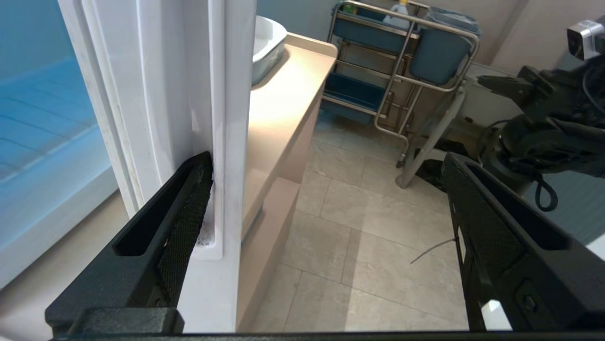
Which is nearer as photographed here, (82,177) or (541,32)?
(82,177)

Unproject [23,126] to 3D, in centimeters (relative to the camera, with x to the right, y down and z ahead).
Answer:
(-34.3, -5.8, 37.6)

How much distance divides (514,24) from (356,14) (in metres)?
0.86

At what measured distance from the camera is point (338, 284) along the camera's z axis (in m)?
1.36

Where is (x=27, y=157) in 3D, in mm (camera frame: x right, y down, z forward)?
(-310, -18, 345)

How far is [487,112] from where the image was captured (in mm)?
1636

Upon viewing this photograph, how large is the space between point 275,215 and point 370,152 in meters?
1.23

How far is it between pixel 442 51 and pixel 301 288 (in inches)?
53.85

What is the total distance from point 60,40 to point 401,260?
150.2 cm

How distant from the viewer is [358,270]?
1.43m

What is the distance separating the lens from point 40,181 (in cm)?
32.6

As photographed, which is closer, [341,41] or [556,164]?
[556,164]

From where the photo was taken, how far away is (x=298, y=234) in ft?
4.86

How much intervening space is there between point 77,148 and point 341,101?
175.7 cm

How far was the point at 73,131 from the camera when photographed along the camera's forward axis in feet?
1.27

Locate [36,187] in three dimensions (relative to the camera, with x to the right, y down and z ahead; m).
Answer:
(-0.278, 0.014, 0.319)

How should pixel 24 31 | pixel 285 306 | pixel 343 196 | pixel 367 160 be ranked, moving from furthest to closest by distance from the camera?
pixel 367 160
pixel 343 196
pixel 285 306
pixel 24 31

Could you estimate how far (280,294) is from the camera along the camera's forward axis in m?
1.25

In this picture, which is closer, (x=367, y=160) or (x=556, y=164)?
(x=556, y=164)

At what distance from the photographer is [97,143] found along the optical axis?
1.245ft

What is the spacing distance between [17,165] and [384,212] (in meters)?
1.61

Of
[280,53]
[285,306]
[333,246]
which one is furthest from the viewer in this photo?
[333,246]

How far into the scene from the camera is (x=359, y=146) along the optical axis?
2.13 m
